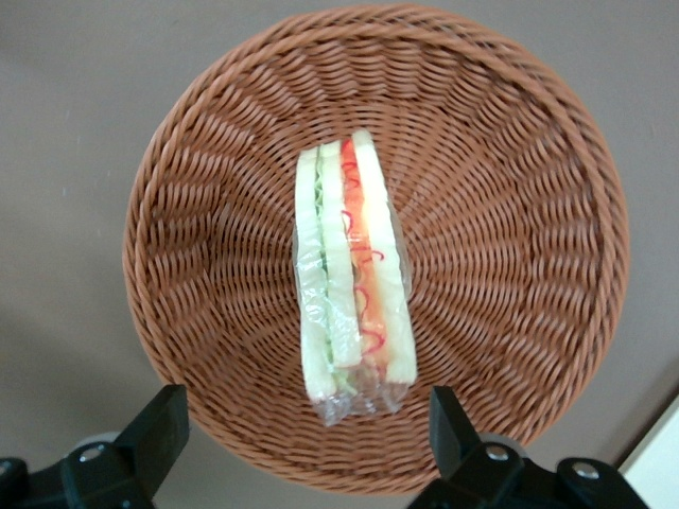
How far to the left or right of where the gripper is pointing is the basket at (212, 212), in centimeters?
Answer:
left: 7.5
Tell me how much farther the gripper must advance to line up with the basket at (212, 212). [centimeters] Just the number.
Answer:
12.7
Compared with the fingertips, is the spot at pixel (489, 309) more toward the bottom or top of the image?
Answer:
Top.
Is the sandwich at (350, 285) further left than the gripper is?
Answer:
No.
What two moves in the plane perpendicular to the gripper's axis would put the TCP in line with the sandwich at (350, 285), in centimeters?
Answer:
right: 1.6, up: 3.5
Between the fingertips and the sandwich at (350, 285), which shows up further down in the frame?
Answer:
The fingertips.
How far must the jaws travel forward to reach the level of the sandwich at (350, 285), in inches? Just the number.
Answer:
1.4
